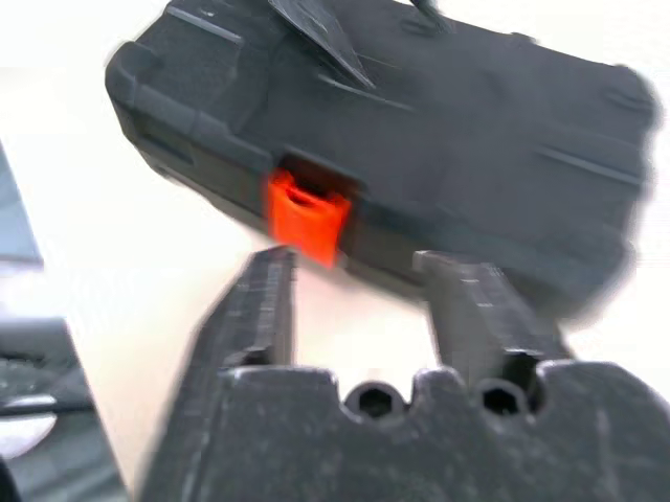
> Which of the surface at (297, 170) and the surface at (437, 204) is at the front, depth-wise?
The surface at (437, 204)
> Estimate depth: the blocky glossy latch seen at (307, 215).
0.144 meters
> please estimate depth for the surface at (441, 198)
0.123 meters
